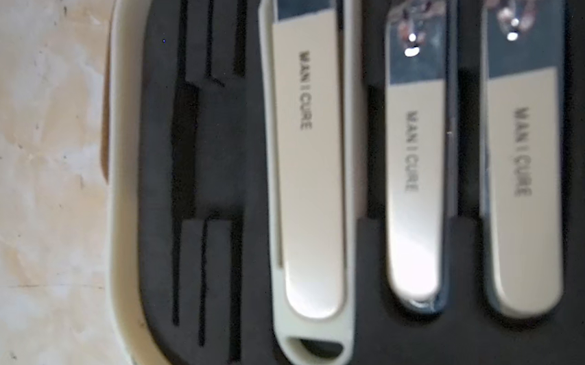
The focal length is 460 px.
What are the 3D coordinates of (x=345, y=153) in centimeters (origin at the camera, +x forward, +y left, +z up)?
(9.0, -1.0, 0.5)

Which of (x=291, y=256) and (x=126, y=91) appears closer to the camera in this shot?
(x=291, y=256)

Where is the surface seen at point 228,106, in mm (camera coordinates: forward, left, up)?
(106, 15, 15)

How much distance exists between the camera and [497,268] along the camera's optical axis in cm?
7.6

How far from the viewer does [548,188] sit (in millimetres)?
75

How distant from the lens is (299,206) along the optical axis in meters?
0.092

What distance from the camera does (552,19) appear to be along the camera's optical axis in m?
0.078

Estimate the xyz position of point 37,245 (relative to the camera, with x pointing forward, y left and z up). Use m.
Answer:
(0.150, 0.085, -0.020)

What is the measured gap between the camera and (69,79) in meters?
0.151

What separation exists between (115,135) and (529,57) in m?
0.091

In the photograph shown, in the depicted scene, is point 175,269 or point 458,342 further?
point 175,269

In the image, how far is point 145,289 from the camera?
10.8cm

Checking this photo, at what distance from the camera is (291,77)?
94 mm

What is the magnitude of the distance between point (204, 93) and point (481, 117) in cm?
6.0

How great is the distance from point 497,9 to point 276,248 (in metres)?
0.055

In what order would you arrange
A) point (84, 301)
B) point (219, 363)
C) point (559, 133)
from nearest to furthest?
point (559, 133) < point (219, 363) < point (84, 301)

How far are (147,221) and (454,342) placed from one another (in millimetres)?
73

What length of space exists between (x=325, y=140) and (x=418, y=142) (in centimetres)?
1.7

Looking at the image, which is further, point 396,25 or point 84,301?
point 84,301

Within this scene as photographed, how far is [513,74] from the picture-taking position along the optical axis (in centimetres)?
7.9

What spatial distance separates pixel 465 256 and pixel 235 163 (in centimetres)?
5.1

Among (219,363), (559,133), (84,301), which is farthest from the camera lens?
(84,301)

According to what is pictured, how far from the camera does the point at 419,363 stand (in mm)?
80
